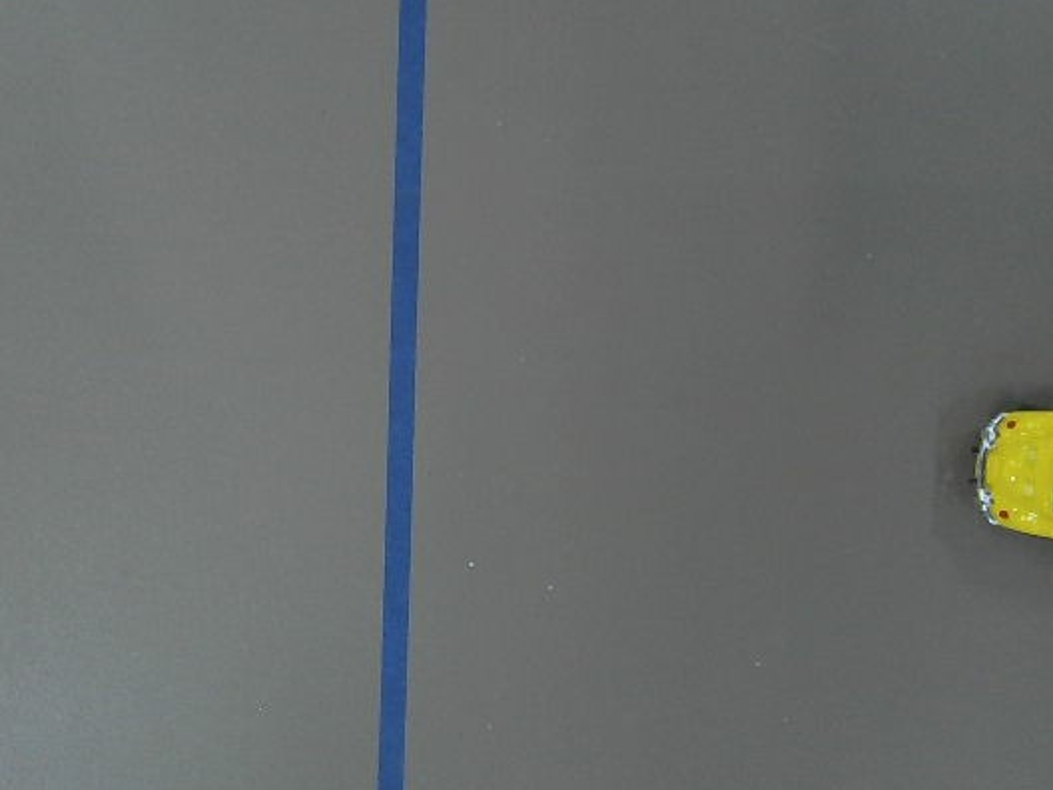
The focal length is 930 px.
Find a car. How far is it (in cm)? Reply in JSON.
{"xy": [1036, 455], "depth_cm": 32.6}
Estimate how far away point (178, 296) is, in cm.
35.5
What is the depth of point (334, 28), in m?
0.349
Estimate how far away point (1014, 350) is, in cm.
35.2
